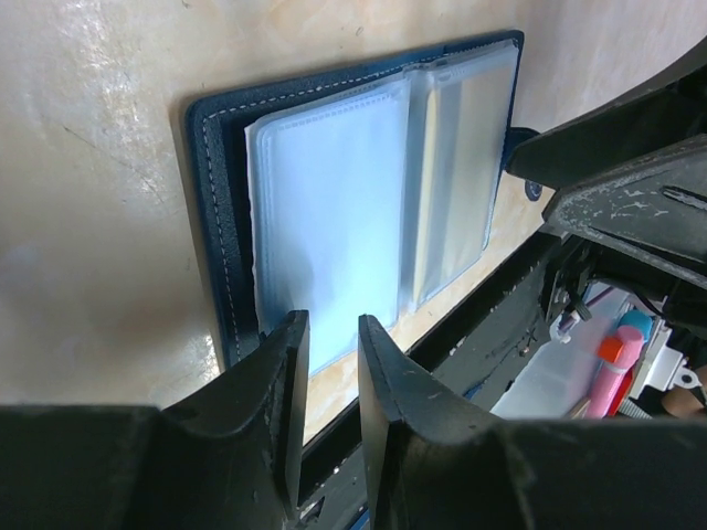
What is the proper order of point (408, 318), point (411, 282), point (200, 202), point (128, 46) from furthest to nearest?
point (408, 318) > point (411, 282) > point (200, 202) > point (128, 46)

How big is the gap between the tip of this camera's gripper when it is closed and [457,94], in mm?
94

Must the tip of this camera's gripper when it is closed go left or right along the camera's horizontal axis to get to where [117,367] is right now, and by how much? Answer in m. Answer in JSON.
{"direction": "left", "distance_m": 0.051}

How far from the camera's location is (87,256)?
0.326 feet

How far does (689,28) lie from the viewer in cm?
43.2

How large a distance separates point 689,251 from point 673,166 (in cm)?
3.7

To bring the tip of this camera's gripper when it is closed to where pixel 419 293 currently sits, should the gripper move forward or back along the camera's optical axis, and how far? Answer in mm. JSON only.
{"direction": "forward", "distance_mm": 56}

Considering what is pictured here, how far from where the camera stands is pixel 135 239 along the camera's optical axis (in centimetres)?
10.6

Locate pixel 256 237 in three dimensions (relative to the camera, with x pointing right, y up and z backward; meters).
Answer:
(-0.025, 0.007, -0.124)

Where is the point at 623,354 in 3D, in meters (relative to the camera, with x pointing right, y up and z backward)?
(0.407, -0.136, -0.737)

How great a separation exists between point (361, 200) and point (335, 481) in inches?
5.95

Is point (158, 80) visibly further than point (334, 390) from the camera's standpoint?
No

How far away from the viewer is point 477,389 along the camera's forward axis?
0.34m

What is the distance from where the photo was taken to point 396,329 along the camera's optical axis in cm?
22.1

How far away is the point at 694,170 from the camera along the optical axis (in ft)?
0.51

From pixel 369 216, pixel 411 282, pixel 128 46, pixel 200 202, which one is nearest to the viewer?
pixel 128 46

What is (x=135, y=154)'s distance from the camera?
9.9 cm

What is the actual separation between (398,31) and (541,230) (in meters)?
0.25

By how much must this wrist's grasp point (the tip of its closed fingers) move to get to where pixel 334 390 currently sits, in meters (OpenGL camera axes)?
(-0.001, -0.033, -0.051)

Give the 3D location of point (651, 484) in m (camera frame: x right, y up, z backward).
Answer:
(0.019, -0.014, -0.031)

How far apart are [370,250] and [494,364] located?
0.22 metres

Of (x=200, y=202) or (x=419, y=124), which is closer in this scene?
(x=200, y=202)

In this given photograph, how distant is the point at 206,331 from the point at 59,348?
39 mm

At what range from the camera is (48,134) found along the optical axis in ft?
0.28

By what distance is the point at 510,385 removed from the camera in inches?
15.68

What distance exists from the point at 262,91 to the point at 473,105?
0.320 ft

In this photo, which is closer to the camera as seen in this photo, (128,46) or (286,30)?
(128,46)
